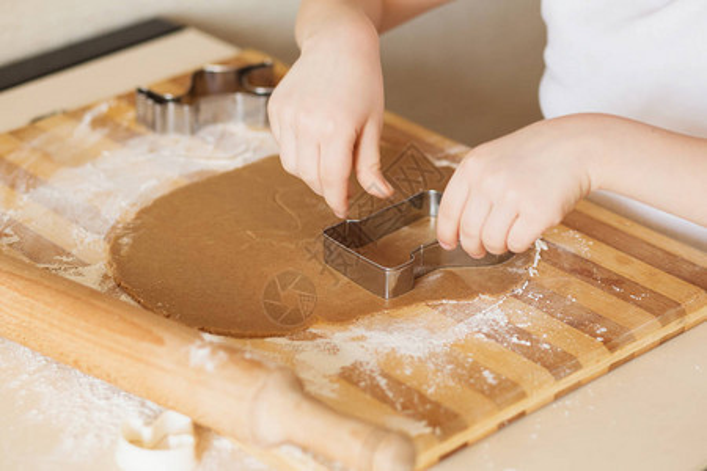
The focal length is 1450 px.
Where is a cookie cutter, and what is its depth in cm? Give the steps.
Pixel: (384, 226)
Opposite edges: (324, 250), (511, 253)
Size in pixels = √((511 - 324)² + (253 - 250)²) = 187 px
Actual size ≈ 10.0 cm
Depth = focal length × actual size / size in pixels = 1450 × 10.0 / 187 = 77.5 cm
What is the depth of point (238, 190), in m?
0.841
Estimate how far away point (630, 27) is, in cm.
88.1
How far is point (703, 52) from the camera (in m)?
0.849
